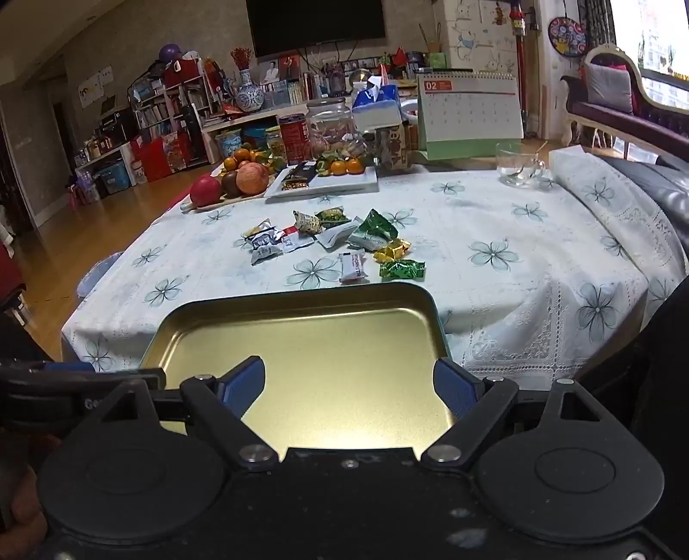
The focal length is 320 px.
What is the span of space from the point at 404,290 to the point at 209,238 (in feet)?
1.41

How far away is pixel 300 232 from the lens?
51.8 cm

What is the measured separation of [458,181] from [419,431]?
56.6cm

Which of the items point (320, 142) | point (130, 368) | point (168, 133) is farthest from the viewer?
point (168, 133)

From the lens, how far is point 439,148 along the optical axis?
67.3 cm

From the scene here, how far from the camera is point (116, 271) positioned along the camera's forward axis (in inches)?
21.50

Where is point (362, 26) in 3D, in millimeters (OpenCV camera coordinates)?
(93, -2302, 2226)

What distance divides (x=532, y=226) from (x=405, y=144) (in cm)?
35.5

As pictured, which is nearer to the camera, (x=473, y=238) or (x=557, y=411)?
(x=557, y=411)

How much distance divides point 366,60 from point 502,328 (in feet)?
9.81

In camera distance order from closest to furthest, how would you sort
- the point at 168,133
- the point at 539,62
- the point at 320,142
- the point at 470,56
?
the point at 320,142, the point at 539,62, the point at 470,56, the point at 168,133

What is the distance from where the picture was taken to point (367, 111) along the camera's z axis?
60.4 cm

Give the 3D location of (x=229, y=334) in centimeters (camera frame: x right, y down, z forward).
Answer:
(-14.2, 6.0, 35.0)

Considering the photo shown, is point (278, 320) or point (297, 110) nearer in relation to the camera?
point (278, 320)

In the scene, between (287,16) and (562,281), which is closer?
(562,281)

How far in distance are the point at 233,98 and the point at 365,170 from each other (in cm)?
251.8

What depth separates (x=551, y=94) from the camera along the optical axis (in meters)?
1.87

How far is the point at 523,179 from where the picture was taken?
1.977ft

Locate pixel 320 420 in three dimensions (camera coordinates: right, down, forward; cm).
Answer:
(-2.7, 11.7, 25.6)

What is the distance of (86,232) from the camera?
196.1cm

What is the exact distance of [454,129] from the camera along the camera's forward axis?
0.65 m

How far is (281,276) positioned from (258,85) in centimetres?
271.7

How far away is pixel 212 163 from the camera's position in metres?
2.54
